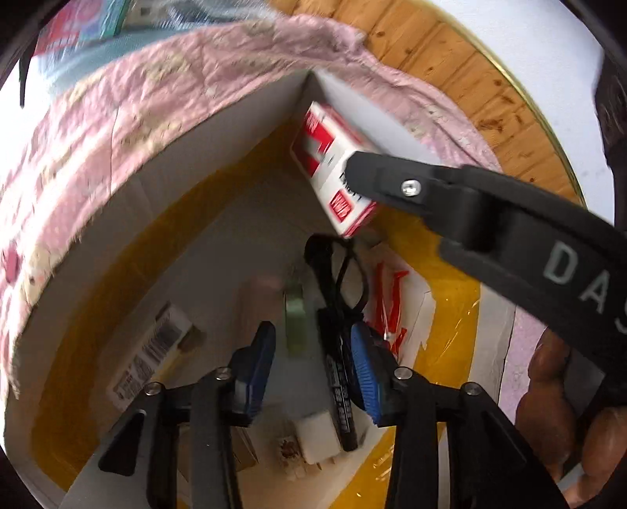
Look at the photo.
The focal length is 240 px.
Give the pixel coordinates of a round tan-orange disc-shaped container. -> I can't find the round tan-orange disc-shaped container in this picture.
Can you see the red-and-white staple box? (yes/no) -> yes
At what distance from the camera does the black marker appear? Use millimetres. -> The camera is 177 millimetres from the black marker.
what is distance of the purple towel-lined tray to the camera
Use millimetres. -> I'd need a view that shows the purple towel-lined tray, and this one doesn't.
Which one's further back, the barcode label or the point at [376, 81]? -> The point at [376, 81] lies farther out.
